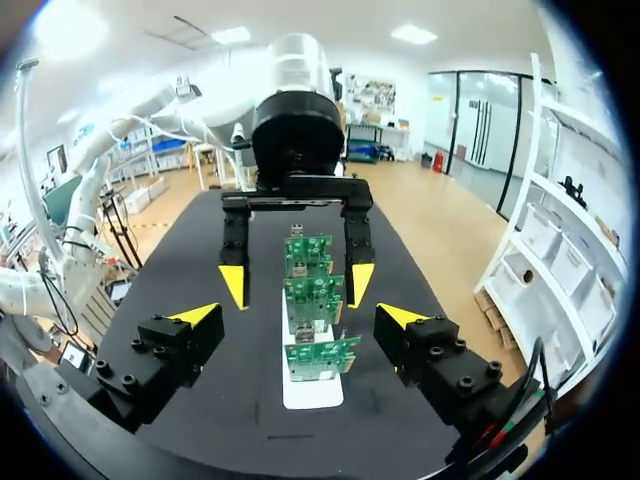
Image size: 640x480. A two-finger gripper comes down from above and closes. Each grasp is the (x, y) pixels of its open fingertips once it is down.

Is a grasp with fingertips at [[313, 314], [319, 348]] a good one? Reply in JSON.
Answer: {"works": false, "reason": "finger_hits_object"}

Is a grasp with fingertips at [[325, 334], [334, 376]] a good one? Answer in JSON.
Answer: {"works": true}

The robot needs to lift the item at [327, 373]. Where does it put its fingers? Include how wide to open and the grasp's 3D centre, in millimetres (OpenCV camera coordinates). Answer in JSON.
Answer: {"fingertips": [[275, 363], [361, 342]], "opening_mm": 85, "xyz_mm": [12, 112, 174]}

